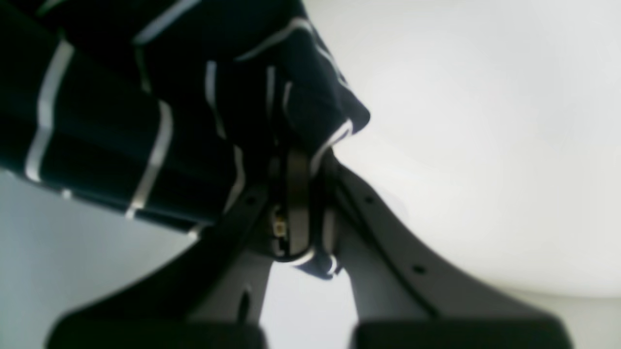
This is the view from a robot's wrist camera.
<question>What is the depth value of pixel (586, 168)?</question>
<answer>roughly 46.4 cm</answer>
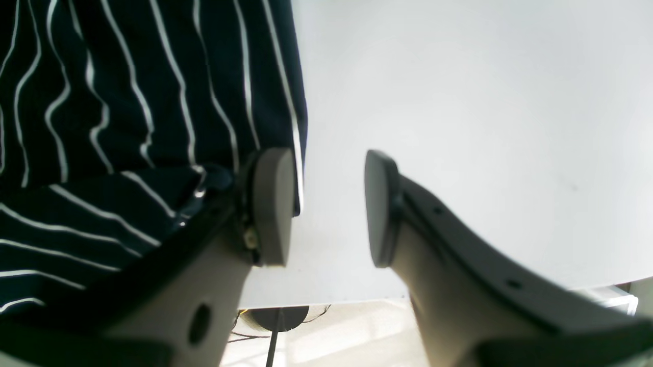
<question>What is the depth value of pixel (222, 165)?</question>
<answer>roughly 18.5 cm</answer>
